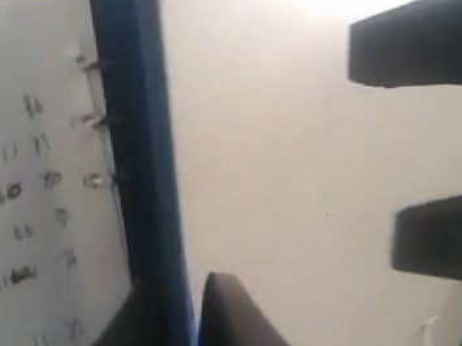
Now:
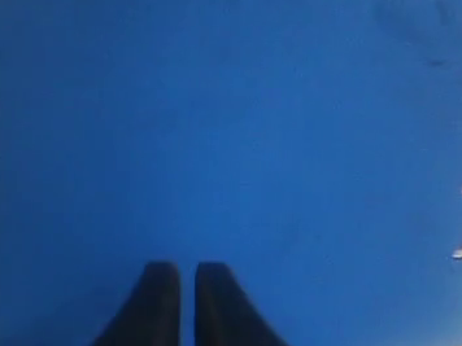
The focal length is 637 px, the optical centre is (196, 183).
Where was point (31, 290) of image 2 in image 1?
out of view
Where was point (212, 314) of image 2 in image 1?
on the gripper
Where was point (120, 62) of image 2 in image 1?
out of view
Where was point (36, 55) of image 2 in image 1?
out of view
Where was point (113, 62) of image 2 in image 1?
out of view
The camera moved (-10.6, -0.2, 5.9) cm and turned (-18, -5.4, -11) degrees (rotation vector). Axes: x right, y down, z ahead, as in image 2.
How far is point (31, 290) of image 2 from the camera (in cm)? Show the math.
In image 1: out of view, so can't triangulate
Estimated depth ≈ 12.8 cm
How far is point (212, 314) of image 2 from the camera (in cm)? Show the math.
In image 1: it moves with the camera, so can't triangulate
Estimated depth ≈ 9.9 cm
